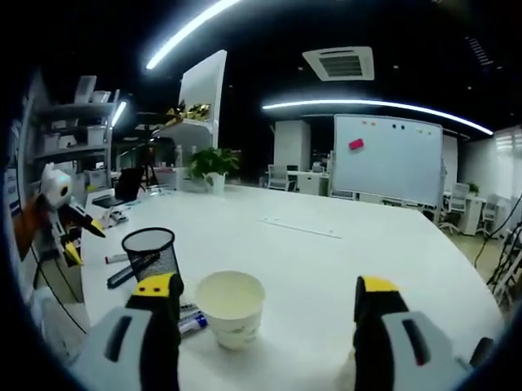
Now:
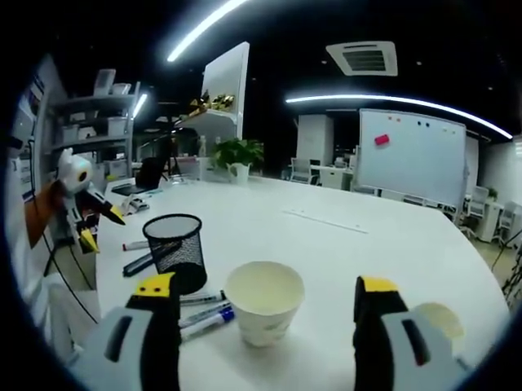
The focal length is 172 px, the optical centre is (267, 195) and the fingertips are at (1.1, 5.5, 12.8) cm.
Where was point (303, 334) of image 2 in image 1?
[273, 337]
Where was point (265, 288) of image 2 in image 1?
[229, 296]
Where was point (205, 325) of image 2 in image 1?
[184, 330]
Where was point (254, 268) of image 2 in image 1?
[217, 278]
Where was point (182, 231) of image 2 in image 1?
[157, 244]
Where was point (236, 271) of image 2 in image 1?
[203, 281]
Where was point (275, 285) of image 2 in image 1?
[238, 293]
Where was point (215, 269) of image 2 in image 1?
[190, 278]
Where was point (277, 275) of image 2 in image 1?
[238, 283]
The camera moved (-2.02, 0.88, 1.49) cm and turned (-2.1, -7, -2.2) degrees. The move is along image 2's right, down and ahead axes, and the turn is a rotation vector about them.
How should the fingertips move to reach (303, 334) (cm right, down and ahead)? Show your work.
In image 1: (273, 337)
Lens distortion: too large to triangulate
Depth ≈ 14.8 cm
Right of the camera ≈ 4.1 cm
Down from the camera ≈ 16.1 cm
Offset = (right, down, depth) - fingertips = (4.1, 16.1, 14.8) - (1.1, 5.5, 12.8) = (3.0, 10.6, 2.0) cm
If I closed now, would that point be between the fingertips? no
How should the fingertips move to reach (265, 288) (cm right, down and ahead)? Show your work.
In image 1: (229, 296)
Lens distortion: too large to triangulate
Depth ≈ 13.8 cm
Right of the camera ≈ -0.2 cm
Down from the camera ≈ 8.4 cm
Offset = (right, down, depth) - fingertips = (-0.2, 8.4, 13.8) - (1.1, 5.5, 12.8) = (-1.3, 2.9, 1.0) cm
If I closed now, would that point be between the fingertips? no
